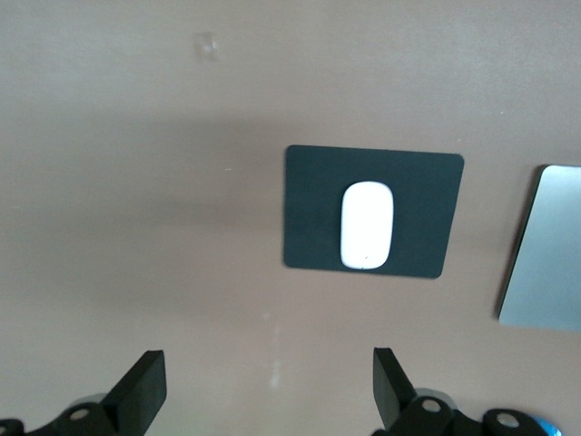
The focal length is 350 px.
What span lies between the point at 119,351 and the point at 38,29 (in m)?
0.450

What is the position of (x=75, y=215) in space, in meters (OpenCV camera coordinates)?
(-0.295, -0.008, 0.473)

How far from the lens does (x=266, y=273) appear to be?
477 millimetres

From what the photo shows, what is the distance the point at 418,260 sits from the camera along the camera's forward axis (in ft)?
1.473

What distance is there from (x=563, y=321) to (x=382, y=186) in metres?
0.306

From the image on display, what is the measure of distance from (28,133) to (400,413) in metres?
0.520

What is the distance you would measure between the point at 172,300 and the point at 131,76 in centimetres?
30.0

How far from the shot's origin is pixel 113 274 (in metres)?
0.502

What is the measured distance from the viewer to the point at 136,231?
0.472 m

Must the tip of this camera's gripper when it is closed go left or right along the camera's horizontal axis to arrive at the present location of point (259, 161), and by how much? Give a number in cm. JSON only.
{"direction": "left", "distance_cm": 3.1}

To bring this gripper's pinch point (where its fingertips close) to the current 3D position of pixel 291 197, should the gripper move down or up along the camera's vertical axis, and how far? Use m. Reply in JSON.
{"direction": "up", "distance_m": 0.092}

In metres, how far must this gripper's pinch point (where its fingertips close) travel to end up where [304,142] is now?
0.290

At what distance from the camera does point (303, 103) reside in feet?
1.288

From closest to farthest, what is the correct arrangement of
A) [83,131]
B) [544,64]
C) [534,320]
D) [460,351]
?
[544,64] → [83,131] → [534,320] → [460,351]

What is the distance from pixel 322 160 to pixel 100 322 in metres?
0.420

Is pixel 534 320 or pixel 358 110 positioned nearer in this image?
pixel 358 110

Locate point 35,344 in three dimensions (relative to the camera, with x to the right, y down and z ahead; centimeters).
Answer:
(-41.7, 19.9, 56.5)

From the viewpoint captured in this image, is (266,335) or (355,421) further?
(355,421)

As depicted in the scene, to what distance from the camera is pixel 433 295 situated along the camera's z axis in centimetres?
46.6

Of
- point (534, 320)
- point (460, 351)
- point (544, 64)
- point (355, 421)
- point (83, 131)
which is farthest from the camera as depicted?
point (355, 421)

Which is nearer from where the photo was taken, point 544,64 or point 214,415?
point 544,64

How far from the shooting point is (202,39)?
1.239ft

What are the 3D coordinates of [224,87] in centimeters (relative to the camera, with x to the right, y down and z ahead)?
(-7.7, -15.1, 39.4)

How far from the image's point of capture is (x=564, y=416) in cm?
51.9

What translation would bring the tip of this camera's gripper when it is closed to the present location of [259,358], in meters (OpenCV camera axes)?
(-0.041, 0.144, 0.367)

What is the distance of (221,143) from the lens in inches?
16.45

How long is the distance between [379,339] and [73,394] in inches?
20.80
